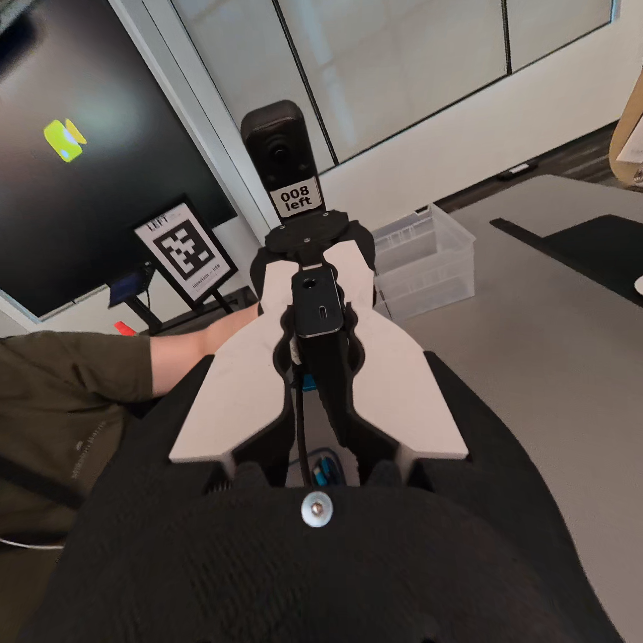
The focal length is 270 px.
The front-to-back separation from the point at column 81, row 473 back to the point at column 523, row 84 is 1.86 metres.
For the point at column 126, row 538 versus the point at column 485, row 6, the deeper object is the point at column 485, row 6.
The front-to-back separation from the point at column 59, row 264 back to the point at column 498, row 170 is 0.94 metres.
